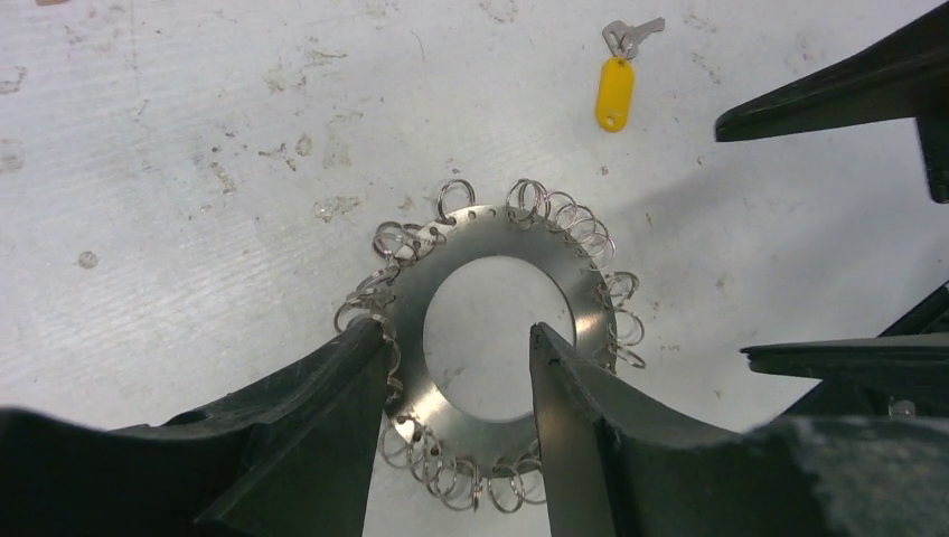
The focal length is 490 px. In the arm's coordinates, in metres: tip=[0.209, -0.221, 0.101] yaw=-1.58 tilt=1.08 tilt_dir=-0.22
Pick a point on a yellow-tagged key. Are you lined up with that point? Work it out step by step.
Yellow-tagged key: pixel (623, 38)
Spot straight below the gripper: (391, 336)
Error right in the picture ~ 0.138 m
Error up in the picture ~ 0.188 m
Picture right, in the arm's axes = (cos(yaw), sin(yaw)) = (cos(-1.58), sin(-1.58)) = (-0.009, -1.000)
Picture up, in the arm's axes = (-sin(yaw), cos(yaw)) = (1.000, -0.009)
Move = error right * picture right + error up * picture up = 0.138 * (-0.009, -1.000) + 0.188 * (1.000, -0.009) = (0.187, -0.140) m
Goal = tip + move = (0.209, -0.221) + (0.187, -0.140) = (0.396, -0.361) m
Distance to move = sqrt(0.187**2 + (-0.140)**2) = 0.234 m
Lined up (within 0.02 m)? 0.234 >= 0.02, so no
